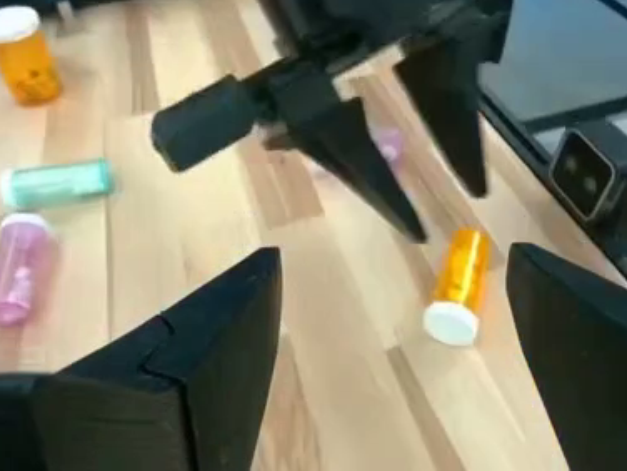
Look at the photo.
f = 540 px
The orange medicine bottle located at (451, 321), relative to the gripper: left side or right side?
Right.
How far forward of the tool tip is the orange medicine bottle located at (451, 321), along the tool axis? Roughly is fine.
13 cm.
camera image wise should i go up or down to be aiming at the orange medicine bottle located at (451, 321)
Down.
